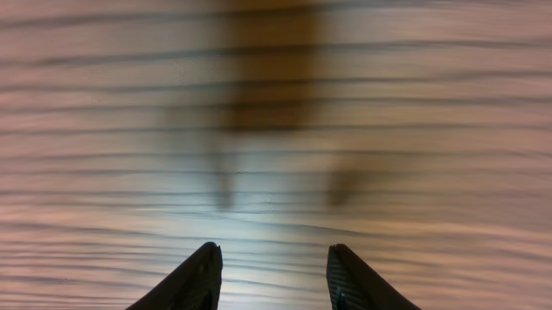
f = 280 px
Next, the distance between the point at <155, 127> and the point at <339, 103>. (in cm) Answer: ~6.0cm
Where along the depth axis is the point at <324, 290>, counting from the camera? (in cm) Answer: ~13.2cm
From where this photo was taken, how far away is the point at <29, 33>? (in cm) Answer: ~7.7cm
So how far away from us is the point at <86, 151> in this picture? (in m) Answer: ~0.094m
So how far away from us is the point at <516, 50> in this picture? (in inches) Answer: ~3.3in
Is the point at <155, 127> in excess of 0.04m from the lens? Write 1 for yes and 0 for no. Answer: 1
